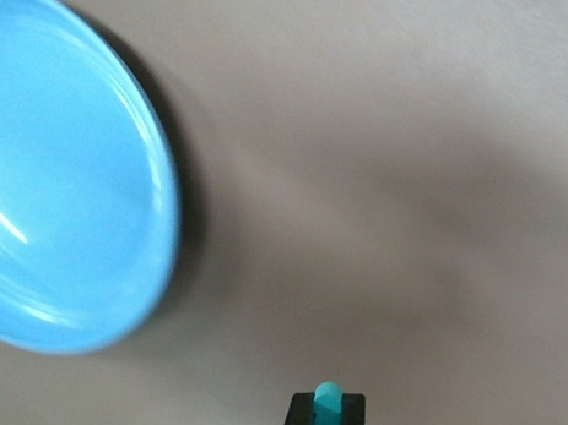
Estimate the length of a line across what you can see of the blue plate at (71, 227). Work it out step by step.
True size ≈ 18.1 cm
Edge pixels: (69, 11), (69, 352)
Size in pixels = 352 − 11 = 341 px
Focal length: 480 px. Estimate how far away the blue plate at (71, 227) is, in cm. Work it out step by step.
Distance from the camera = focal length × true size ÷ size in pixels = 480 × 18.1 ÷ 341 = 25.5 cm
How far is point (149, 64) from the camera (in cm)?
23.6
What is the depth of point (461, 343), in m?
0.248
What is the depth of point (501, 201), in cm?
22.1
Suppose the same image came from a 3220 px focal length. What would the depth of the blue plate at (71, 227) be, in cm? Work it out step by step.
Distance from the camera = focal length × true size ÷ size in pixels = 3220 × 18.1 ÷ 341 = 170.9 cm
